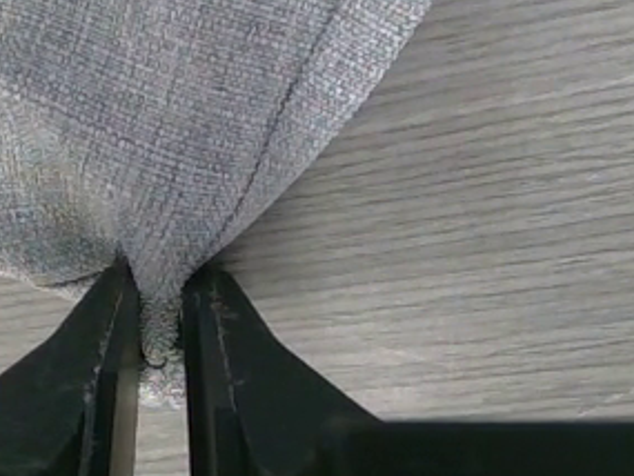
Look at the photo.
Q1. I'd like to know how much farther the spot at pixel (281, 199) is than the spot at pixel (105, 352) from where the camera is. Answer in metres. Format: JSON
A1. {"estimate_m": 0.039}

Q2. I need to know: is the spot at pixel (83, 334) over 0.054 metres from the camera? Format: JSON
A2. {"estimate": true}

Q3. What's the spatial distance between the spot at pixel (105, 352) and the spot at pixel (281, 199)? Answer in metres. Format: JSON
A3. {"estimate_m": 0.047}

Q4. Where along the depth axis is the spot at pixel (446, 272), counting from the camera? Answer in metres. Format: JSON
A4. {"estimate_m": 0.148}

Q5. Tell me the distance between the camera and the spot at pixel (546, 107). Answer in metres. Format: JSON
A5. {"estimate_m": 0.129}

